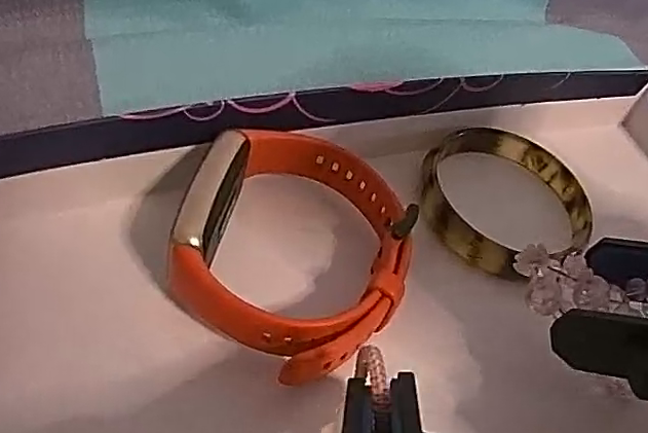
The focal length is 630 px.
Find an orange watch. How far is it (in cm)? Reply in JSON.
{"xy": [314, 348], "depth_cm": 14.6}
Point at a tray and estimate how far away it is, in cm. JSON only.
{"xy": [23, 407], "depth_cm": 12.8}
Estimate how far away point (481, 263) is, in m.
0.19
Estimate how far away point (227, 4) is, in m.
0.26
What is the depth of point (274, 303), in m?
0.17
